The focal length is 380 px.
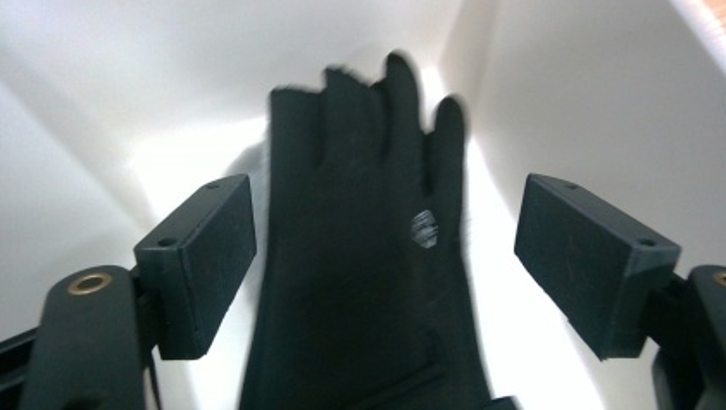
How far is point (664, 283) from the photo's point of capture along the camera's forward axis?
75 mm

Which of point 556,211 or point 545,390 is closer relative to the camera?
point 556,211

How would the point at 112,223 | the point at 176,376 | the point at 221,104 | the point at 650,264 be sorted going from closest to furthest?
1. the point at 650,264
2. the point at 176,376
3. the point at 112,223
4. the point at 221,104

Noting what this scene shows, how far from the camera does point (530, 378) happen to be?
0.21 m

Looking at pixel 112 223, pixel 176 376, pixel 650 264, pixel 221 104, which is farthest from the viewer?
pixel 221 104

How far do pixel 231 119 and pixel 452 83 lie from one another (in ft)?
0.50

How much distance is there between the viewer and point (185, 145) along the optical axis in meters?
0.24

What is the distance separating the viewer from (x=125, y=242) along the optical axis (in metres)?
0.22

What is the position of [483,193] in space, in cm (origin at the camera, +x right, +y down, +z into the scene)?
(8.0, -0.7, 24.9)

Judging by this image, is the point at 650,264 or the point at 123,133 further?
the point at 123,133

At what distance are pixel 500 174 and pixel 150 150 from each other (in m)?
0.23

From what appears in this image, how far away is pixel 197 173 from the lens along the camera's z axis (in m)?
0.24

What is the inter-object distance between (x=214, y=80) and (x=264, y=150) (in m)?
0.05

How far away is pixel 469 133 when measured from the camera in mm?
262

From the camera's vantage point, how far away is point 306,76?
0.24 m

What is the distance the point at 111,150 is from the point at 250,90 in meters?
0.10

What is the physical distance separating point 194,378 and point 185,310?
5.93 inches

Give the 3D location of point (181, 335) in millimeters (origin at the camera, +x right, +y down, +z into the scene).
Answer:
(-38, 27, 78)

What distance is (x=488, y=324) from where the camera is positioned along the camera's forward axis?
0.728 ft

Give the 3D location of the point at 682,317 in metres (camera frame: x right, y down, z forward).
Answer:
(0.059, 0.021, 0.069)

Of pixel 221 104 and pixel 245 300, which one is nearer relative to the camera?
pixel 245 300

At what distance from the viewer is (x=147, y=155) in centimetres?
23.7

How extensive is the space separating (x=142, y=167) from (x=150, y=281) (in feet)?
0.63
